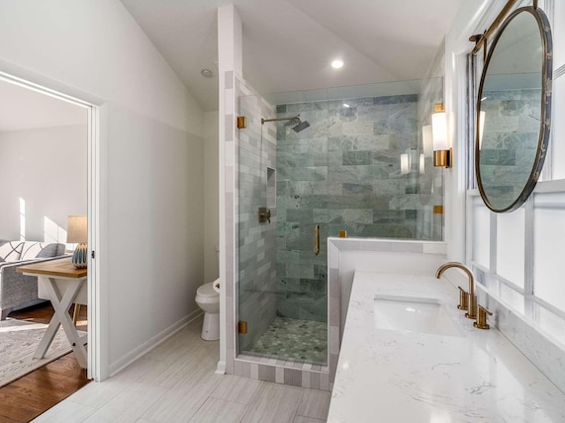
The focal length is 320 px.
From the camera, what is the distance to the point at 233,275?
2428mm

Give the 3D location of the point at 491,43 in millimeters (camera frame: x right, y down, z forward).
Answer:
(892, -717, 1378)

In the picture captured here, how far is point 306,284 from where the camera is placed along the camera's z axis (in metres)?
2.60

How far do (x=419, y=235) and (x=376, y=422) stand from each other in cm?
165

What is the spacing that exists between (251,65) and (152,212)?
1.64 metres

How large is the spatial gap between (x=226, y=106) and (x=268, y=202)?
2.63 ft

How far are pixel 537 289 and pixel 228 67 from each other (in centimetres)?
224

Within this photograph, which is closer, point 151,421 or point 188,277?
point 151,421

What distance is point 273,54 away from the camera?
284 centimetres

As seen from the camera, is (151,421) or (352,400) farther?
(151,421)

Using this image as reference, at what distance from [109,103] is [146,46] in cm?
74

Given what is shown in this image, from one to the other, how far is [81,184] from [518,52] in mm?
2651

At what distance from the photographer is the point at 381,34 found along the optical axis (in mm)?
2293

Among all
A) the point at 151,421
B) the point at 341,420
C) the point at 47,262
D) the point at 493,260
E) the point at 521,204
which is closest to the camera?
the point at 341,420

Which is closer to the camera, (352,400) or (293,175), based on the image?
(352,400)

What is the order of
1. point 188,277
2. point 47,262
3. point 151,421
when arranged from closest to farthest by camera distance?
1. point 151,421
2. point 47,262
3. point 188,277

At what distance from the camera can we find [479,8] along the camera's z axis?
4.77ft

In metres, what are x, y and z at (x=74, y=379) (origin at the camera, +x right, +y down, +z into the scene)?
(-1.49, 1.20, 2.27)

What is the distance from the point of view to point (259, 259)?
264 centimetres

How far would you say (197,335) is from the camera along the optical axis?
10.1ft

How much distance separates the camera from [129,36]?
2.51m

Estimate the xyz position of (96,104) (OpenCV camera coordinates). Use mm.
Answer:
(-1298, -748, 2216)

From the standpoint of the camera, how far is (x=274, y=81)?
10.2 feet
